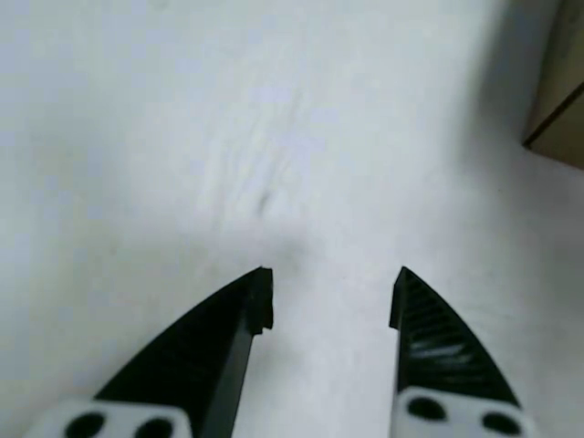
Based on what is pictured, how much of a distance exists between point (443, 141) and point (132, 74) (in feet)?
0.531

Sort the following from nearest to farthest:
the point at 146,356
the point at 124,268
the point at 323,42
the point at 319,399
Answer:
1. the point at 146,356
2. the point at 319,399
3. the point at 124,268
4. the point at 323,42

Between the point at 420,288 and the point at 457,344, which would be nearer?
the point at 457,344

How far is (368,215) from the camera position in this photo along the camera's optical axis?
0.606 feet

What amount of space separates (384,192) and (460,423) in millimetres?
128

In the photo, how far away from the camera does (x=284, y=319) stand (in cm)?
16.7

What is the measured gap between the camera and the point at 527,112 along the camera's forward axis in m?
0.205

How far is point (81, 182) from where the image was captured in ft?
0.631

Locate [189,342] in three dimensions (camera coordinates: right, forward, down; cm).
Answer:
(-2.4, 9.7, 2.9)

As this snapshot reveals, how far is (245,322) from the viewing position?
0.111 metres

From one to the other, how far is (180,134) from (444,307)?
5.83 inches

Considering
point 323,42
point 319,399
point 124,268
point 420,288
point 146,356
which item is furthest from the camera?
point 323,42

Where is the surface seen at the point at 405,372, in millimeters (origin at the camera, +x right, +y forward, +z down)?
(23, 84, 31)

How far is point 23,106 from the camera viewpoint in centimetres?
21.0

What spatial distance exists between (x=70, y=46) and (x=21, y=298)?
138mm

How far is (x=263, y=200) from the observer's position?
188mm

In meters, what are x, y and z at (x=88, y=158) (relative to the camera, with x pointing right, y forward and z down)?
(-0.097, 0.197, -0.029)

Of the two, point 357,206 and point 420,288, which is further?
point 357,206

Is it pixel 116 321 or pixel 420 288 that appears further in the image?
pixel 116 321

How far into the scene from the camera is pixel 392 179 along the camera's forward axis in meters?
0.192

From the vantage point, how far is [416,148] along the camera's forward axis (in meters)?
0.198

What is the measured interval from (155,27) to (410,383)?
22.5 centimetres

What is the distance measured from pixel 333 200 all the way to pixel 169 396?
0.124 metres
